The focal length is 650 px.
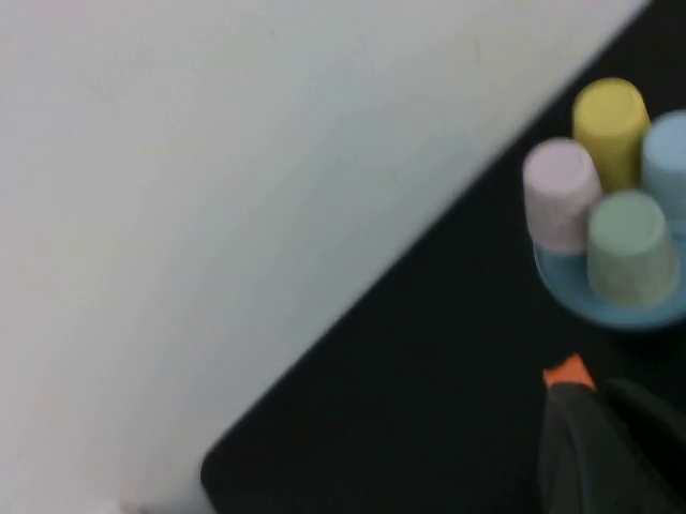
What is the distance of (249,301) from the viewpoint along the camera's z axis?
64.7 cm

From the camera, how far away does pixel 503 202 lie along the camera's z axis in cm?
76.5

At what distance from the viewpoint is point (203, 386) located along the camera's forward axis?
0.68m

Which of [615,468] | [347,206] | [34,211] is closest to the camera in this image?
[615,468]

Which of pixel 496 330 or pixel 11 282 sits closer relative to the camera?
pixel 11 282

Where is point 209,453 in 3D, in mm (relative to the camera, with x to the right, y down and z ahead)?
(-159, 222, 765)

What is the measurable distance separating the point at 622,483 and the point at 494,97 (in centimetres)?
66.9

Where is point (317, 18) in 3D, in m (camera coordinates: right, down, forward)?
(-0.022, -0.191, 0.512)

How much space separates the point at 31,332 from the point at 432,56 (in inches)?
16.65

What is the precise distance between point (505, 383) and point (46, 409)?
429 mm

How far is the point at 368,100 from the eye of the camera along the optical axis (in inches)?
23.33

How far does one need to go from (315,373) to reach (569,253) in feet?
1.07

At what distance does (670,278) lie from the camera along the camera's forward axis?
54.2 centimetres

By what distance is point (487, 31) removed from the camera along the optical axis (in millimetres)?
642

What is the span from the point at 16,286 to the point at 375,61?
343mm

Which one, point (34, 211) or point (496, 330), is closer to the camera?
point (34, 211)

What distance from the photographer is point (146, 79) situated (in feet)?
1.51

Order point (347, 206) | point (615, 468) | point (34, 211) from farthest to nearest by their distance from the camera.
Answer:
point (347, 206), point (34, 211), point (615, 468)

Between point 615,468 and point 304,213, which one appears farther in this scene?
point 304,213

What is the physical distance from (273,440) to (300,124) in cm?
37.4

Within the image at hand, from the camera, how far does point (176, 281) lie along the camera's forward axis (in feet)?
1.89

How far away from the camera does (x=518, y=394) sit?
0.65 metres

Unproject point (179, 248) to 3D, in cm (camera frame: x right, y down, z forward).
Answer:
(-14.2, -1.2, 55.9)
